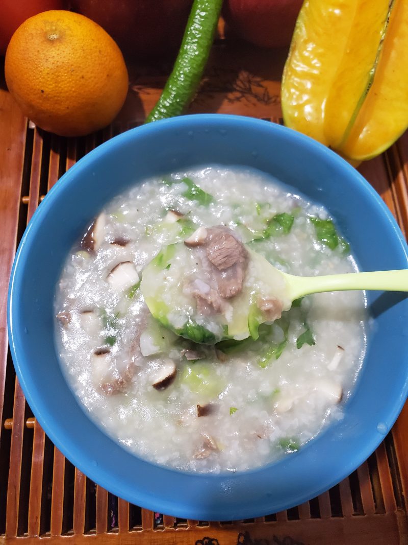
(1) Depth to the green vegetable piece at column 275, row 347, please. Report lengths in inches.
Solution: 9.7
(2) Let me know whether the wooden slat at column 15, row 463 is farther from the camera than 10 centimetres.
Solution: Yes.
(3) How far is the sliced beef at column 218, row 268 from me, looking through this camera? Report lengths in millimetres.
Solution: 225
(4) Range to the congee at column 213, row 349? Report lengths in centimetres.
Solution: 24.3
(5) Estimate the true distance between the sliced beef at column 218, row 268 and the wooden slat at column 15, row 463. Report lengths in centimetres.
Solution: 12.8
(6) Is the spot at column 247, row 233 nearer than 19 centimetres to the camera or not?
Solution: No.
